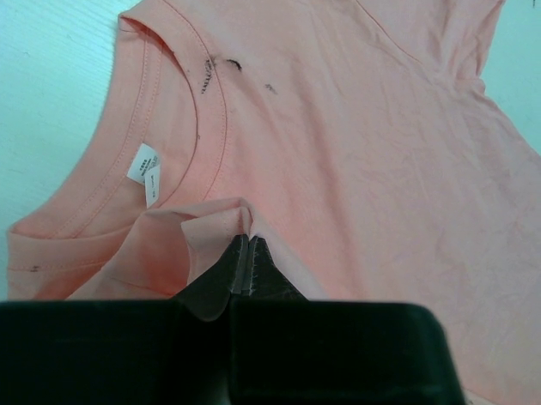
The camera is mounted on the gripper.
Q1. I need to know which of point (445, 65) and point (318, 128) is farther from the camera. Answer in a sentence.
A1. Point (445, 65) is the farther one.

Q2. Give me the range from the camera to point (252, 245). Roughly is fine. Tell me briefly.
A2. About 13 cm.

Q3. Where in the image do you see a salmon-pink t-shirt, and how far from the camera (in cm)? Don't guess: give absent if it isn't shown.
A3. (355, 152), 29 cm

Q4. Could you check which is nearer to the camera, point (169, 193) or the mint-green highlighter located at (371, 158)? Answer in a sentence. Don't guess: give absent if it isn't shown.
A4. absent

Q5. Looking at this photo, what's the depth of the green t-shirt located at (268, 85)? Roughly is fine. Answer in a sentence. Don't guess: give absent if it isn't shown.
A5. absent

